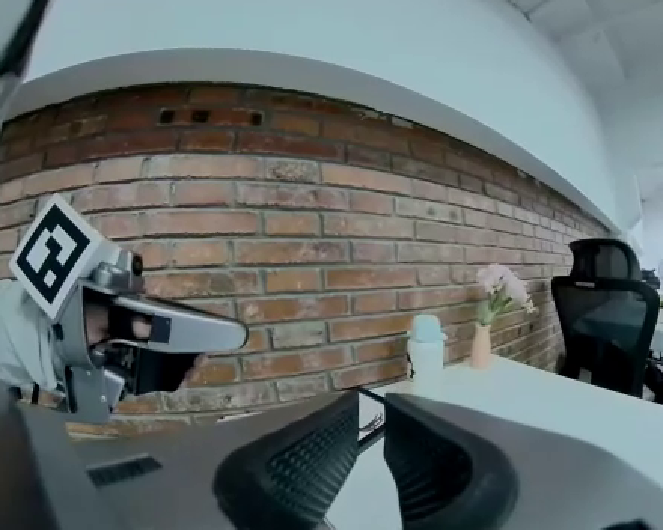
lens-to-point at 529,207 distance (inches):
28
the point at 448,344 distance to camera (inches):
22
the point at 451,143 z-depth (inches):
23
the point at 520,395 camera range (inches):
14
